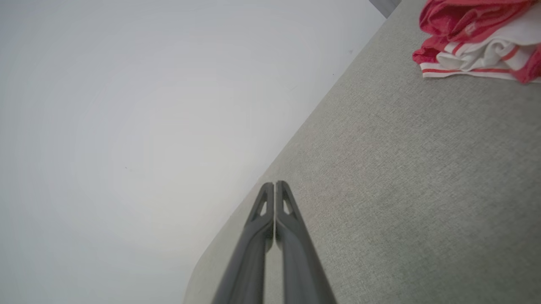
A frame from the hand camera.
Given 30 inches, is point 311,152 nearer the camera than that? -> Yes
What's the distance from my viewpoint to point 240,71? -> 19.8 inches
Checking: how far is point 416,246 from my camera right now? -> 5.8 inches
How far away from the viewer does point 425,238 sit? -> 5.7 inches
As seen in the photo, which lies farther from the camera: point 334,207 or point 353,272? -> Point 334,207
